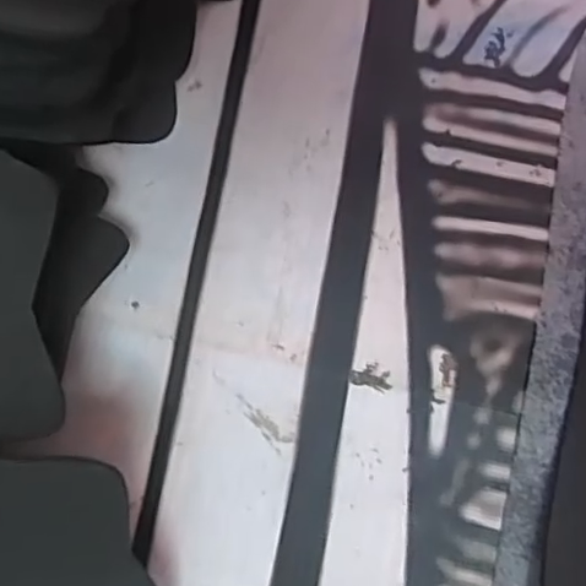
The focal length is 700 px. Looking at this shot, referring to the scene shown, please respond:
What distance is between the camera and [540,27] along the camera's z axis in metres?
0.243

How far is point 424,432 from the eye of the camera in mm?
221

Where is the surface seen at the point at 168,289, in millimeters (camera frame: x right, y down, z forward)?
(-41, -1, 241)

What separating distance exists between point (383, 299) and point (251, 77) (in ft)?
0.306

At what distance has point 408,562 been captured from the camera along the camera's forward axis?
215mm

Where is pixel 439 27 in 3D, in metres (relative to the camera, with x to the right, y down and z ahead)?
(0.053, -0.095, 0.248)

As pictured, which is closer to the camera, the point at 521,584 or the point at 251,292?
the point at 521,584

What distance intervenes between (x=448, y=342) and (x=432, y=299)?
0.60 inches

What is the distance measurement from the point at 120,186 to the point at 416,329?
112 mm

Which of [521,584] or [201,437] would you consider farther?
[201,437]

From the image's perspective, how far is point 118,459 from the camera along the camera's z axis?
0.233 metres

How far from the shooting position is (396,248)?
0.768ft

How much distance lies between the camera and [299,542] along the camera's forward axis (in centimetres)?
21.9

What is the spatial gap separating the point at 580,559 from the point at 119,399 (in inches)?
6.03

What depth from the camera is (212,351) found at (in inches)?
9.24

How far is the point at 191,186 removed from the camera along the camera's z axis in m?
0.248

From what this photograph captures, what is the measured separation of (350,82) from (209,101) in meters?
0.050

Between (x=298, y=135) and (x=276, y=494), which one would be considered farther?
(x=298, y=135)

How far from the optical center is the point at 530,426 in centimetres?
21.5

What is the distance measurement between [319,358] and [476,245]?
0.064 meters

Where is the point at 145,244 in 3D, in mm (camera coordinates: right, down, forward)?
(-49, -16, 245)
